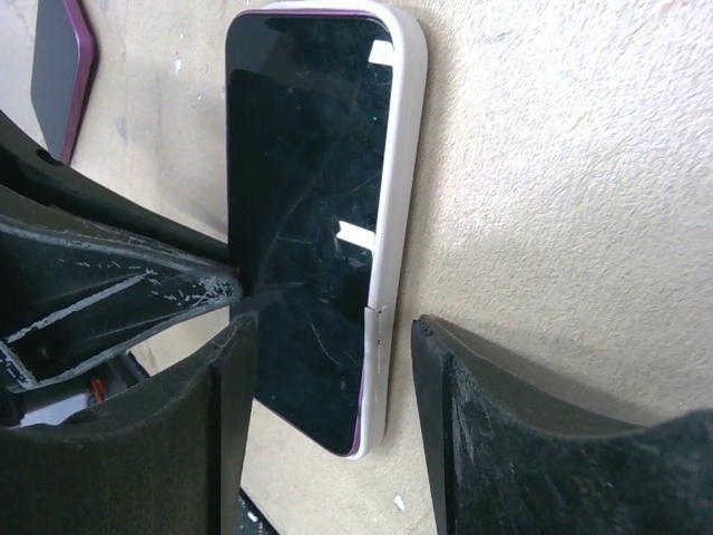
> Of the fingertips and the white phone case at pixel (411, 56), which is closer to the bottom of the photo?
the fingertips
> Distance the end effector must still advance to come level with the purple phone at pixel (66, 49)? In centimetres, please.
21.1 cm
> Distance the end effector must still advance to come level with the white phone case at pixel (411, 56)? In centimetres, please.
3.6 cm
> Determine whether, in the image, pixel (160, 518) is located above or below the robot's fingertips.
below
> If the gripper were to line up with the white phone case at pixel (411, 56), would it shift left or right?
right
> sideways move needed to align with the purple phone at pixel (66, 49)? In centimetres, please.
16.7 cm to the left
